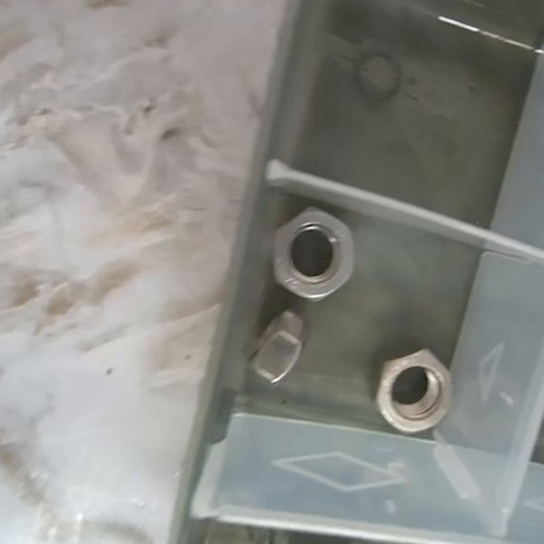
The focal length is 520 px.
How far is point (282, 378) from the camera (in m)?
0.17
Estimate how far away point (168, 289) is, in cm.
16.5
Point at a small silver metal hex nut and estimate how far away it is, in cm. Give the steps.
Pixel: (315, 240)
Edge pixels: (276, 280), (349, 230)
Size in the image = sqrt((349 - 276)^2 + (280 - 230)^2) = 88 px
Real size: about 2.6 cm
Distance from the camera = focal length * real size / size in the image = 520 * 2.6 / 88 = 15.4 cm
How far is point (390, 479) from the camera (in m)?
0.14
